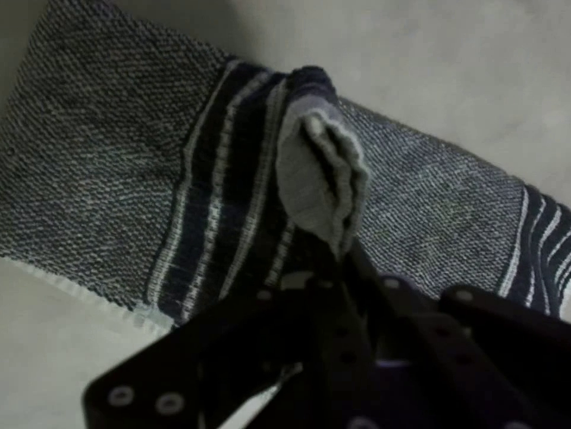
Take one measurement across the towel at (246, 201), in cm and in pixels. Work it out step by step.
Real size ≈ 44.7 cm
Edge pixels: (0, 125), (566, 300)
Size in the image = sqrt((566 - 0)^2 + (300 - 125)^2) = 592 px
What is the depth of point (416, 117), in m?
0.33
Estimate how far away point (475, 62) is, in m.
0.33
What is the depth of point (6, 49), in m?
0.24
